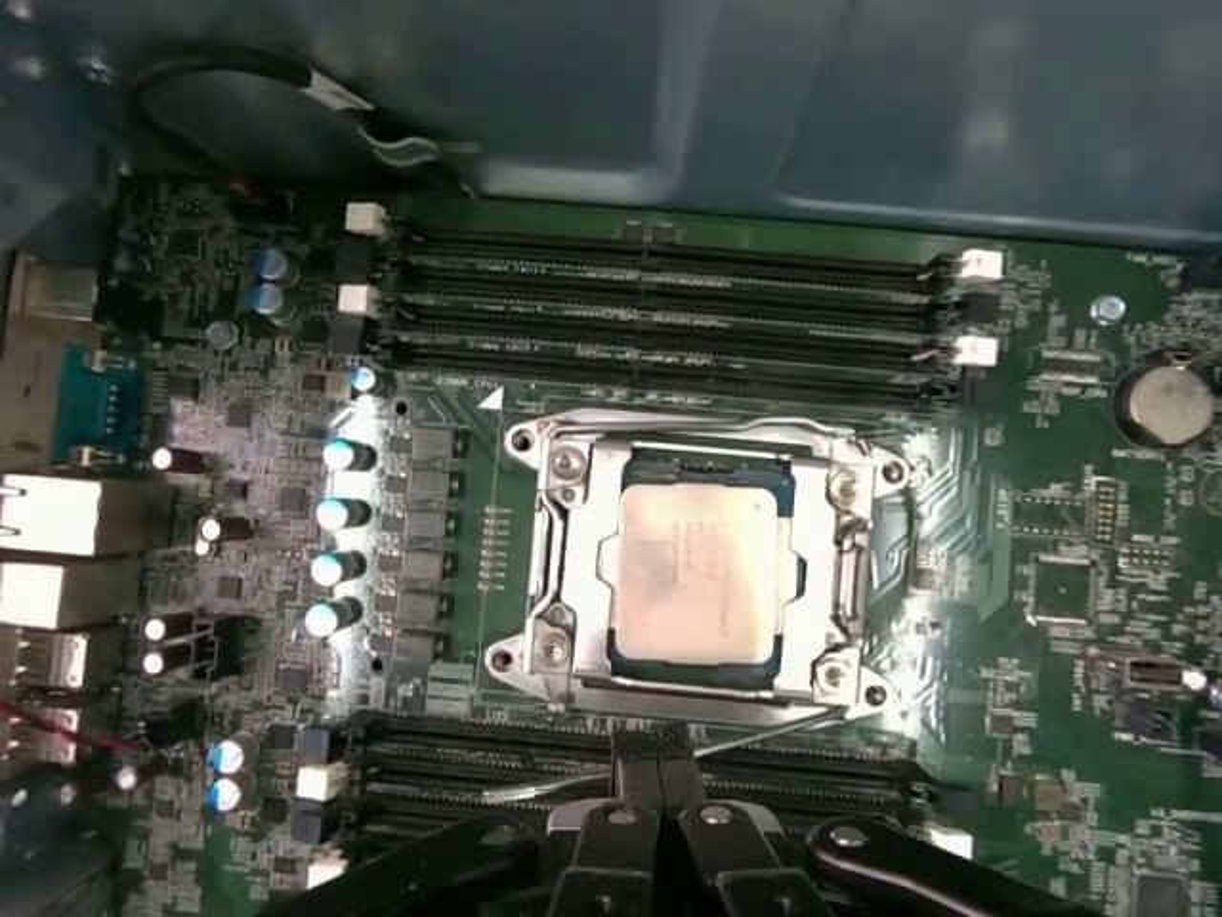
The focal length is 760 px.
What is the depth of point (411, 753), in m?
0.189
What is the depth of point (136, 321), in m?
0.189
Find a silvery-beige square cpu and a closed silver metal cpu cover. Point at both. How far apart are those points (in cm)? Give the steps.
Silvery-beige square cpu: pixel (692, 566), depth ≈ 18.3 cm
Closed silver metal cpu cover: pixel (571, 554), depth ≈ 18.6 cm
Gap across the image ≈ 2.9 cm
Depth gap = 18.6 - 18.3 = 0.3 cm
Distance = √(gap across the image² + depth gap²) = √(2.9² + 0.3²) = 2.9 cm
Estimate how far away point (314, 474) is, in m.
0.195
